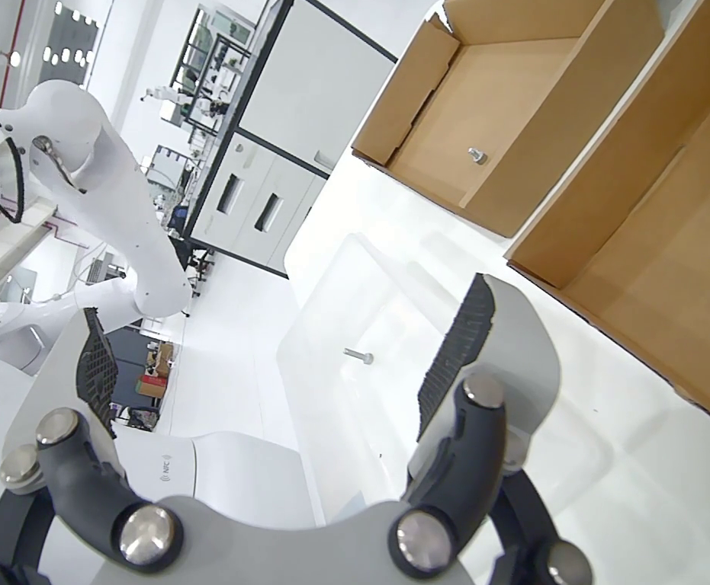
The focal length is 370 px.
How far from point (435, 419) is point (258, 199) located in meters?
1.154

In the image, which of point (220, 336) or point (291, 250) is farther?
point (220, 336)

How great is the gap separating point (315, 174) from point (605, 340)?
101.2 cm

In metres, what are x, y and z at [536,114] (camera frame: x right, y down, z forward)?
(0.146, -0.145, 0.317)

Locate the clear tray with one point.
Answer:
[355,279]

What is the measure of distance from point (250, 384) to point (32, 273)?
4722 mm

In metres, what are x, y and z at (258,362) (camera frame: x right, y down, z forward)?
(-0.742, 0.532, 2.643)

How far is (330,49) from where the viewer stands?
94.9cm

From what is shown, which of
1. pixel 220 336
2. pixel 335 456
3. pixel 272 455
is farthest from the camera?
pixel 220 336

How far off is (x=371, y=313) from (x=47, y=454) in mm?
441

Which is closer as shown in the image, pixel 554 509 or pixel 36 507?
pixel 36 507

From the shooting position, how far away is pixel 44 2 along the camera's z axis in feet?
13.011

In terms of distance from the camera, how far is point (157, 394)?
14.261 ft

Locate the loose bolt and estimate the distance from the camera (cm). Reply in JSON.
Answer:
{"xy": [358, 355], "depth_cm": 47.0}

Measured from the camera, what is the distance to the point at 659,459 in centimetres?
23.5

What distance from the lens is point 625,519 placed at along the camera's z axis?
0.236m

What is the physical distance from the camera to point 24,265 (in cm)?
472.1

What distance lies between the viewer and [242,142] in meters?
1.005

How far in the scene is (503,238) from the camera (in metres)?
0.385
